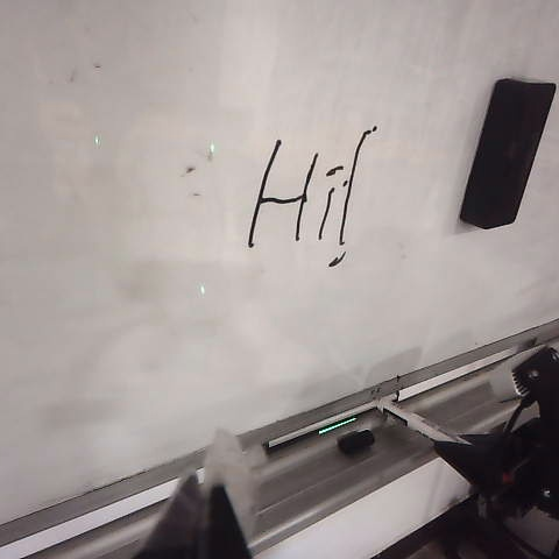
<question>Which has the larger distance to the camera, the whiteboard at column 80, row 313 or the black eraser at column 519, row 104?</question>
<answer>The black eraser is more distant.</answer>
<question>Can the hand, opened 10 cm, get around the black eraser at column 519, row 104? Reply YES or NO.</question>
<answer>YES.</answer>
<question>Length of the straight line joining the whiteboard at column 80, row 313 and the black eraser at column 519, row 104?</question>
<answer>Close to 38.3 cm.</answer>
